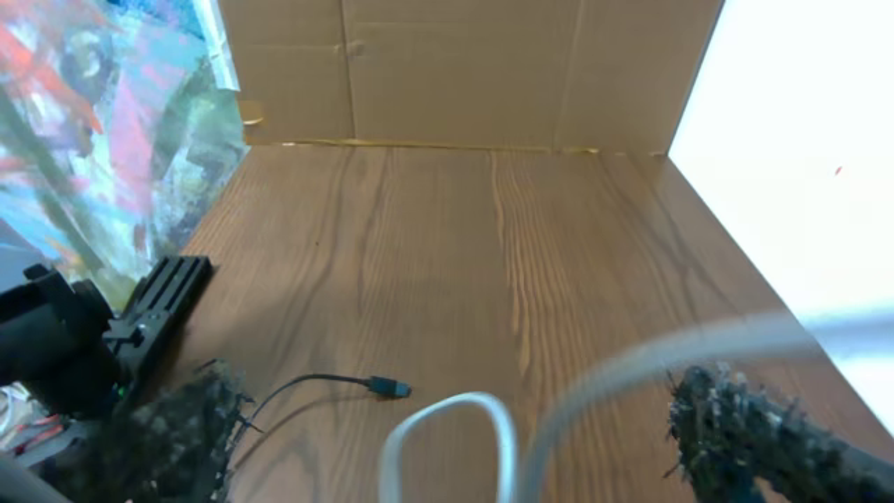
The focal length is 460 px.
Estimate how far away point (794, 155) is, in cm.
57.1
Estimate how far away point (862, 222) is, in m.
0.475
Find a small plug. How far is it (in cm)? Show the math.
Location: (389, 389)
Opposite edges: (367, 384), (410, 392)
Size in the image = √((410 − 367)² + (392 − 384)²) = 44 px
Actual size ≈ 4.4 cm
Distance = focal length × actual size ÷ size in the image = 460 × 4.4 ÷ 44 = 46.0 cm
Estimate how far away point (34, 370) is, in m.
0.330
